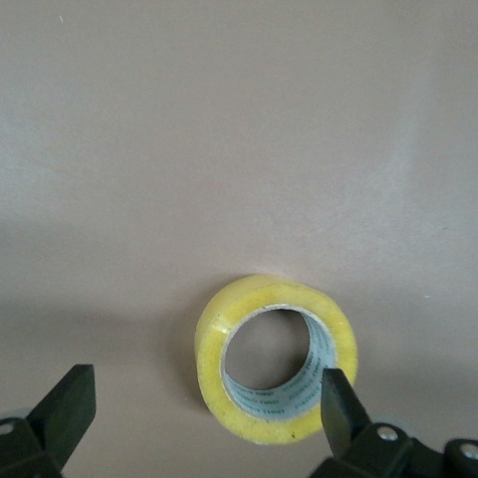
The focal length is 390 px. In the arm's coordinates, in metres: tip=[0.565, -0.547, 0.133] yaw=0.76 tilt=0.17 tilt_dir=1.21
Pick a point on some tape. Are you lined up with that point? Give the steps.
Tape: pixel (282, 413)
Going straight down, the gripper lands at: (196, 331)
Gap right in the image ≈ 0.060 m
Gap up in the image ≈ -0.061 m
Image right, in the arm's axes = (cos(yaw), sin(yaw)) = (cos(0.76), sin(0.76)) = (0.725, 0.689)
Image up, in the arm's axes = (-sin(yaw), cos(yaw)) = (-0.689, 0.725)
Move = gap right × image right + gap up × image up = 0.060 × (0.725, 0.689) + (-0.061) × (-0.689, 0.725) = (0.086, -0.003) m
Goal = tip + move = (0.565, -0.547) + (0.086, -0.003) = (0.651, -0.550) m
Distance to move = √(0.086² + (-0.003)²) = 0.086 m
Lined up (within 0.02 m)? 0.086 ≥ 0.02, so no
